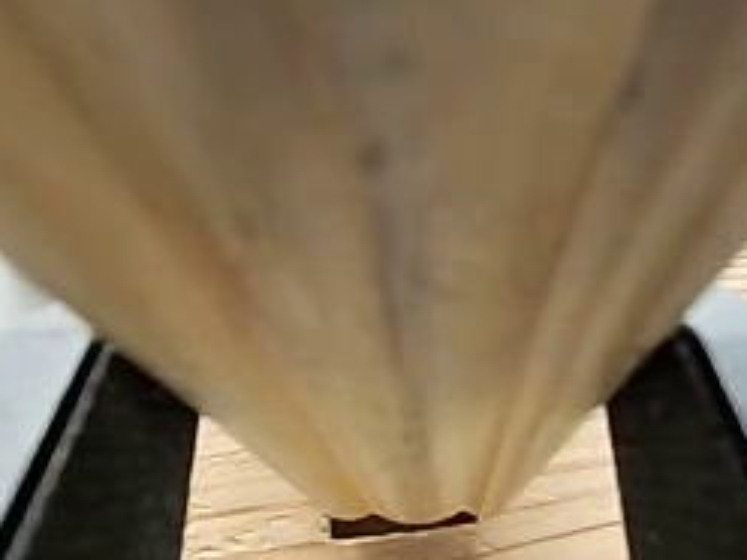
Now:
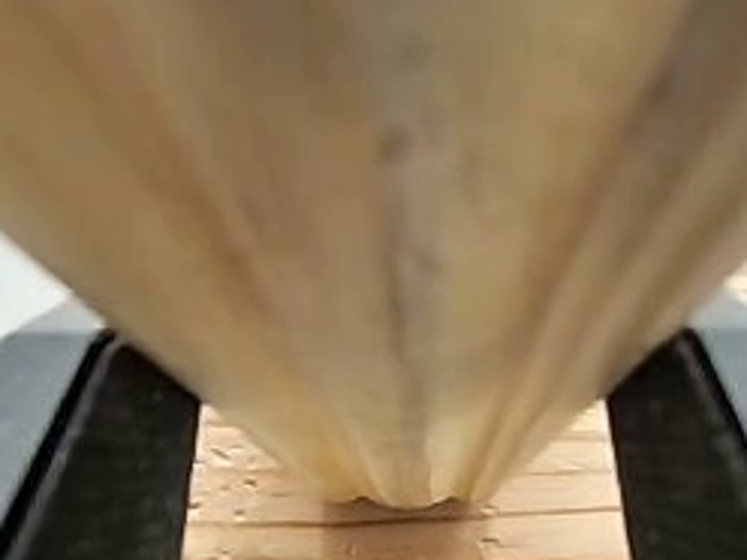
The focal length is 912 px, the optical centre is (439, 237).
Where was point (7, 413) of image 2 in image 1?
on the gripper
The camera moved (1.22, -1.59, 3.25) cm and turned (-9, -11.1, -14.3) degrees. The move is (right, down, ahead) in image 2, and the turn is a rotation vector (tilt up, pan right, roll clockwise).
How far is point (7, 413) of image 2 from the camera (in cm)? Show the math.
In image 1: it moves with the camera, so can't triangulate
Depth by eye: about 6.8 cm
